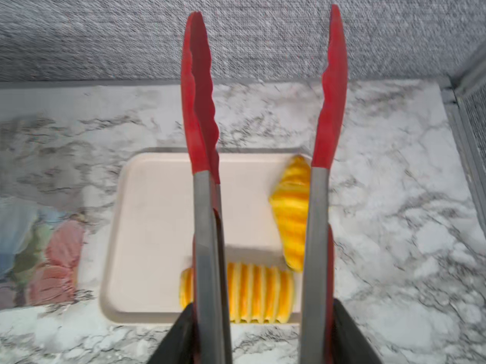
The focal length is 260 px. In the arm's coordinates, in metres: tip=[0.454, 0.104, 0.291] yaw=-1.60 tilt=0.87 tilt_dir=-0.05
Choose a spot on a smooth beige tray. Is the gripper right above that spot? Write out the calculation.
Smooth beige tray: at (148, 257)
Spot straight below the gripper: (257, 300)
Error right in the picture ≈ -0.153 m
Error up in the picture ≈ 0.048 m
Picture right, in the arm's axes = (cos(yaw), sin(yaw)) = (cos(-1.60), sin(-1.60)) = (-0.029, -1.000)
Picture up, in the arm's axes = (-sin(yaw), cos(yaw)) = (1.000, -0.029)
Move = error right × picture right + error up × picture up = -0.153 × (-0.029, -1.000) + 0.048 × (1.000, -0.029) = (0.052, 0.152) m
Goal = tip + move = (0.454, 0.104) + (0.052, 0.152) = (0.506, 0.256) m
Length of the move = √(0.052² + 0.152²) = 0.161 m
Lined up (within 0.02 m)? 0.161 ≥ 0.02, so no
